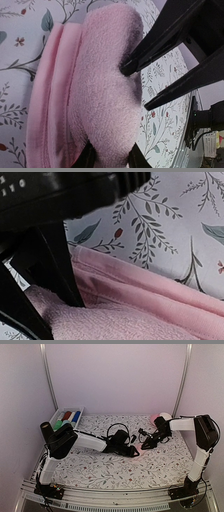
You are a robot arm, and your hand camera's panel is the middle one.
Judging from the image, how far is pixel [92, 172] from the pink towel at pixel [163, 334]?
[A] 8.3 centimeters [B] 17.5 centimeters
[A]
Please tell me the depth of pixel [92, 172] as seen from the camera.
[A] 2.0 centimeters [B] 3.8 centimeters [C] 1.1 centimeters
[B]
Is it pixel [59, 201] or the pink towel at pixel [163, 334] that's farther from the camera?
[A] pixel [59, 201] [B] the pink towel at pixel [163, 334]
[B]
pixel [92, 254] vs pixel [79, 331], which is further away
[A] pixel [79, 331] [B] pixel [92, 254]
[B]
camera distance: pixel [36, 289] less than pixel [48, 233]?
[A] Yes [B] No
[B]
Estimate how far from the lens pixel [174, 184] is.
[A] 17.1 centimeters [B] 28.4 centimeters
[A]
